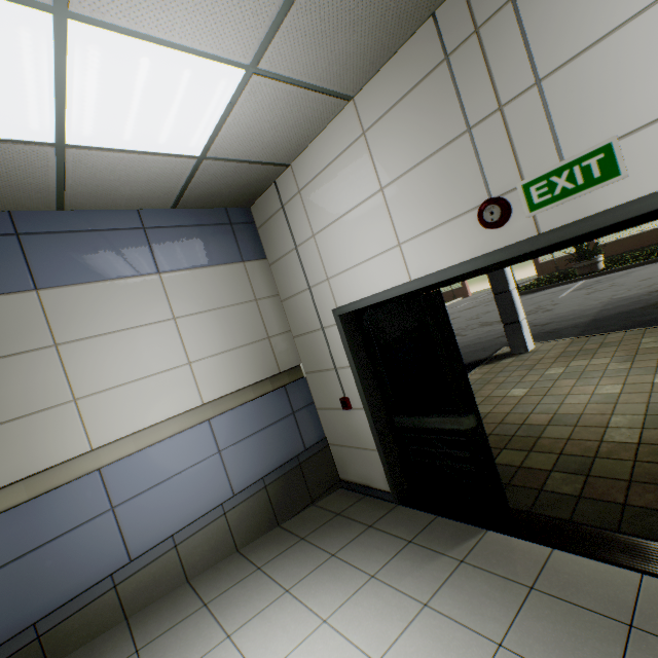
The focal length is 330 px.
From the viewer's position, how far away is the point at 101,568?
276 centimetres

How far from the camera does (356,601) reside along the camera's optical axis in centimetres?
241

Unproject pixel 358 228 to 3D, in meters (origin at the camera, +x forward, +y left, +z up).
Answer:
(3.12, -0.28, 0.95)

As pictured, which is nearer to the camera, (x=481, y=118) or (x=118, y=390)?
(x=481, y=118)

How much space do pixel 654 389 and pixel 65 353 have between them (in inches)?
263

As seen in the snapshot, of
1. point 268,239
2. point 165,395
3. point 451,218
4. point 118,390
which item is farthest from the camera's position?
point 268,239

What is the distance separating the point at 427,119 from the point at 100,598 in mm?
4568

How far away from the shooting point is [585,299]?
1195cm

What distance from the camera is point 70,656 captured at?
2.51m

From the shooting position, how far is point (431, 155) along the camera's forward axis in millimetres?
2449

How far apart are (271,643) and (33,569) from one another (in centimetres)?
192

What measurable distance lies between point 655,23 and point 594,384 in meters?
4.80

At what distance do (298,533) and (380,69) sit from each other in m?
4.37

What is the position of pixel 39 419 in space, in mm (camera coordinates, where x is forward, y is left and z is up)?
(2688, 2364, -743)

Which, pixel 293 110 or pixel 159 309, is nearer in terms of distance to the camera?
pixel 293 110

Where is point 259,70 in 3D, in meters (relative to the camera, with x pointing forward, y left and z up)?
(2.20, 0.46, 1.73)

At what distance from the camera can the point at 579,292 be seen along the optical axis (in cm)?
1400

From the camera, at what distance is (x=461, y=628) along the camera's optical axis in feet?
6.62

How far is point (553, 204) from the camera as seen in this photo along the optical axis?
6.51 feet

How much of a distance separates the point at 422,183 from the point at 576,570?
117 inches

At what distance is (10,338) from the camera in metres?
2.67

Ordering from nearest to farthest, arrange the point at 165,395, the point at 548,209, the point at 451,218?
the point at 548,209, the point at 451,218, the point at 165,395
